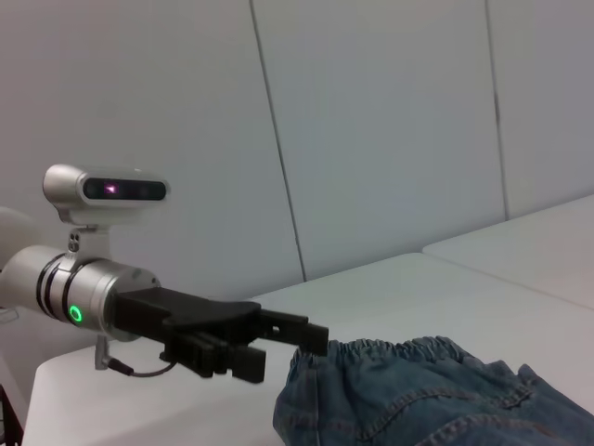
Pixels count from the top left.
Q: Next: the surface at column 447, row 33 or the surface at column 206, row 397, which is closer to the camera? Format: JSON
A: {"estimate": "surface at column 206, row 397"}
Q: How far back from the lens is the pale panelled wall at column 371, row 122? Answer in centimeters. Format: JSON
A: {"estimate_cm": 87.6}
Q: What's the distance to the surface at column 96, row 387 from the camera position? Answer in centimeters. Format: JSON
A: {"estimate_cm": 66.7}
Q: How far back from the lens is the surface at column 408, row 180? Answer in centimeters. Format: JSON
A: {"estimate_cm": 92.5}
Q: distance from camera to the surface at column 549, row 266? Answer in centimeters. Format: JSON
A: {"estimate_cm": 76.8}
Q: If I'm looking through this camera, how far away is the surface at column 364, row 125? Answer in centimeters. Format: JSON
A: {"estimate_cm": 87.4}
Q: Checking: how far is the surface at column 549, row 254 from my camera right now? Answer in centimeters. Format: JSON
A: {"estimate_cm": 81.8}
